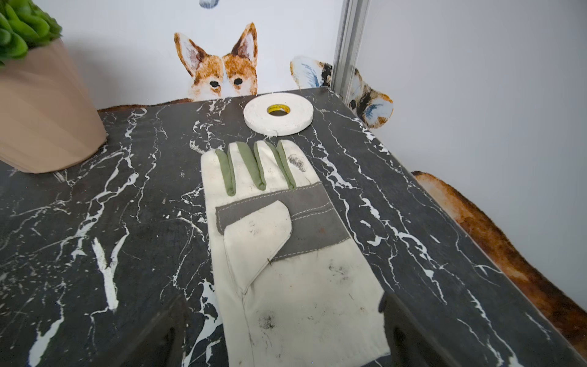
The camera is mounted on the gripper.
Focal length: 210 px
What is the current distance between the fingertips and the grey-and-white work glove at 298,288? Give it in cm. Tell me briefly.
Approximately 8.7 centimeters.
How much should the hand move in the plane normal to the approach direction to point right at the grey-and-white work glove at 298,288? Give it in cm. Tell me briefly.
The gripper should go 1.1 centimeters right and 6.4 centimeters down.
